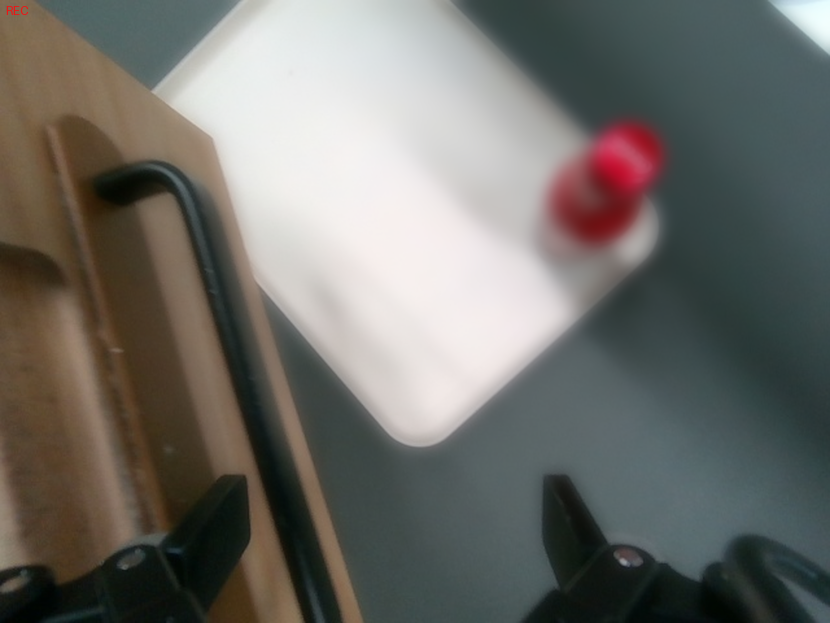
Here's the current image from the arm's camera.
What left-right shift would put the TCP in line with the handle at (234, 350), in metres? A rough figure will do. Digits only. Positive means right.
-0.05

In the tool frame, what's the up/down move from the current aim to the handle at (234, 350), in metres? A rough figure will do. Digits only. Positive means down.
-0.04

